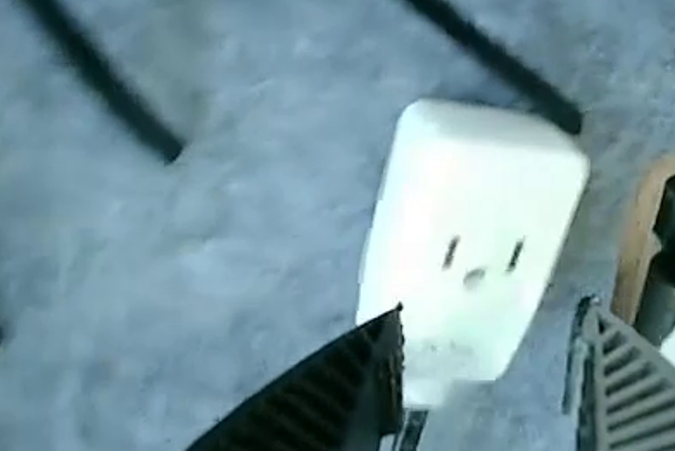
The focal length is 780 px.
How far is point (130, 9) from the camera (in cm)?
13.1
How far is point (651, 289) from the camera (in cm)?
17.1
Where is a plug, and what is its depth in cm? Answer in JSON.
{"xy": [484, 184], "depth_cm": 13.6}
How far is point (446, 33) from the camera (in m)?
0.141
